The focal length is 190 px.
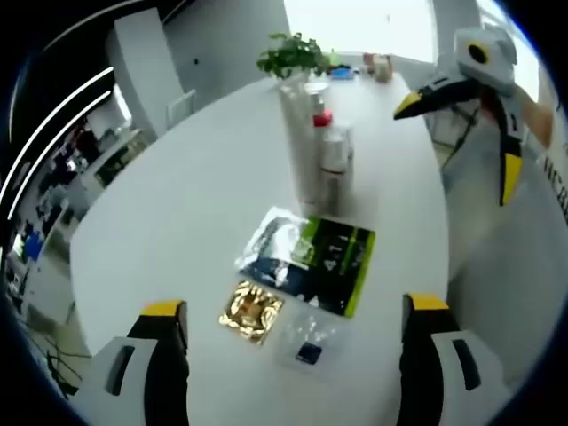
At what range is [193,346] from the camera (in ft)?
0.555

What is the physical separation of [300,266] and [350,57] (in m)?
2.398

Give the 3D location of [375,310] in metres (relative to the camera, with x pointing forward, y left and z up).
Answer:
(0.173, -0.097, -0.108)

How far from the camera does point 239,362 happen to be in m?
0.155

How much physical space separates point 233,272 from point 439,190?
369 millimetres

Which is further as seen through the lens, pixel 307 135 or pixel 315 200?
pixel 315 200

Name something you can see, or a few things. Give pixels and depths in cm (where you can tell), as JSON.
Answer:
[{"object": "clear sachet", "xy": [309, 342]}, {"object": "gold sachet", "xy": [252, 311], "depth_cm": 19.7}, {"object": "red-capped bottle", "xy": [323, 120], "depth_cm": 20.4}, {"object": "clear-topped bottle", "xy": [336, 155]}, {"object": "silvery packet", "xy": [273, 238], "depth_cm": 25.8}, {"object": "potted plant", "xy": [293, 53], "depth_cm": 68.3}]

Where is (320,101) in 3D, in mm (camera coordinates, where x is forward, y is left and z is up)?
(196, -39, 132)

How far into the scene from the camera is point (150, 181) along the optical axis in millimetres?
474

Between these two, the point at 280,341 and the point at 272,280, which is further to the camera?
the point at 272,280

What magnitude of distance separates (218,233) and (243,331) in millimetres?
157

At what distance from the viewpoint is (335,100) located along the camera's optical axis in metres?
0.619

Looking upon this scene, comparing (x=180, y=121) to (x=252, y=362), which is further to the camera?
(x=180, y=121)

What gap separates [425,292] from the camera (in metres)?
0.168

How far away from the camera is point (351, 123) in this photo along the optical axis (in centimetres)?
46.0

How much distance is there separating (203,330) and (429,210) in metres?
0.366

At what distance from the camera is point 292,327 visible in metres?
0.178

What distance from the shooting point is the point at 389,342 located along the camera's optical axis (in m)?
0.145
